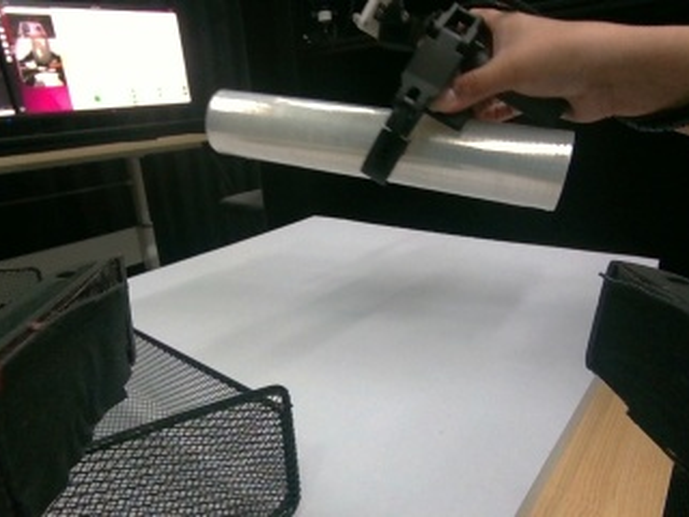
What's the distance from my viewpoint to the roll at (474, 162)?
~36 cm

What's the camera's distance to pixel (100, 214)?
~199 cm

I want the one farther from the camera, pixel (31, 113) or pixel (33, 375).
Pixel (31, 113)

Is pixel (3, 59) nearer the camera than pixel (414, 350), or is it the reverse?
Pixel (414, 350)

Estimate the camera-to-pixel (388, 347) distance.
~38 cm

